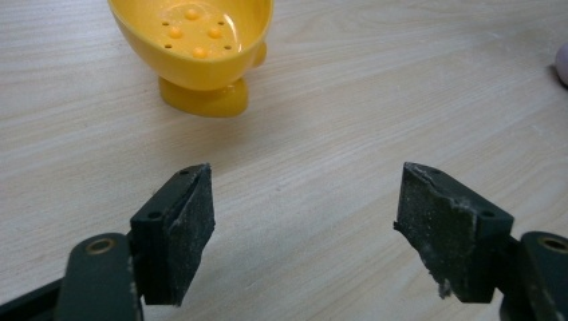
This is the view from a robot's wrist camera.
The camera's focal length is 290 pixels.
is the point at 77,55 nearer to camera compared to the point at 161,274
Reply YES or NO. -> NO
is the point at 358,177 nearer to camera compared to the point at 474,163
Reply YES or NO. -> YES
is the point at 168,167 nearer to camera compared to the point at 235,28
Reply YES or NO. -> YES
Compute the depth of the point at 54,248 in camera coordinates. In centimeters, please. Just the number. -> 11.2
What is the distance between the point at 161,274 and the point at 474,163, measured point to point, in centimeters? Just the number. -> 19.6
